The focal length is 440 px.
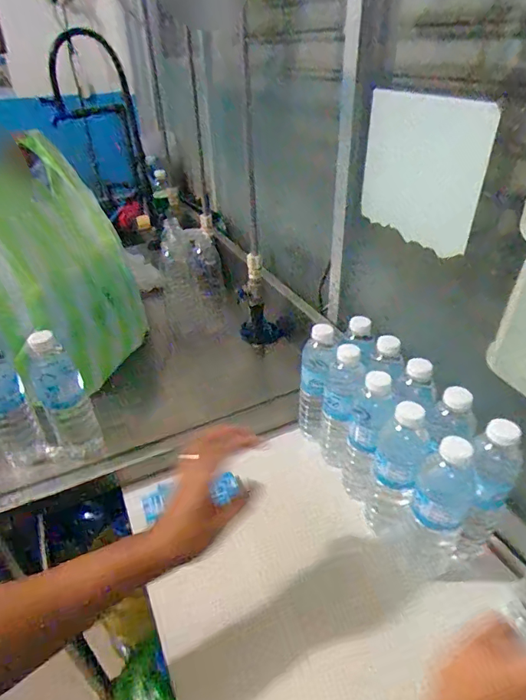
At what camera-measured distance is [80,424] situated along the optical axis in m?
0.633

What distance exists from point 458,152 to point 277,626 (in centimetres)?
62.3

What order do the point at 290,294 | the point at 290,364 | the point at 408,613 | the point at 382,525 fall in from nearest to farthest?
the point at 408,613
the point at 382,525
the point at 290,294
the point at 290,364

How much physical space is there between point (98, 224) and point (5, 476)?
1.542ft

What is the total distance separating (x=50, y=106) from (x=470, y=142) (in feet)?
3.678

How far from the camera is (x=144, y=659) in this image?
2.812 feet

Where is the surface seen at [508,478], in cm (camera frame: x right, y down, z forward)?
(27.0, 14.1, 48.2)

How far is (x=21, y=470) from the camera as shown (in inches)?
25.21

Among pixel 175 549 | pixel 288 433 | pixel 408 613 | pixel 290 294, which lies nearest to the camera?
pixel 175 549

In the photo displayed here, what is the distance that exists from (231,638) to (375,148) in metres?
0.636

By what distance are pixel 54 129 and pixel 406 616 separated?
1459 mm

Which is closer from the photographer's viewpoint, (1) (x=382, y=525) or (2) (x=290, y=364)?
(1) (x=382, y=525)

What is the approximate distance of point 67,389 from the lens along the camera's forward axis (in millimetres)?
616

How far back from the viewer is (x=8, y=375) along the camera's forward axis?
60.1 centimetres

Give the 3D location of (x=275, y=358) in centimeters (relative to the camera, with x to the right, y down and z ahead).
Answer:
(2.7, 1.7, 93.8)

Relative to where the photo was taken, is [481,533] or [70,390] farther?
[70,390]

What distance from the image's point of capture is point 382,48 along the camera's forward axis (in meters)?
0.694

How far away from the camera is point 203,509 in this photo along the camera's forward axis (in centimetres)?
44.2

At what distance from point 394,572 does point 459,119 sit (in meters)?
0.573

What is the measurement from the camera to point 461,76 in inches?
27.55

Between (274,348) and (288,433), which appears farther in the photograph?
(274,348)

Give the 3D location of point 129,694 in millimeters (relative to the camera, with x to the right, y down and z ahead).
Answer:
(-253, 655, 834)

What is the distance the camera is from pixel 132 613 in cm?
88.7
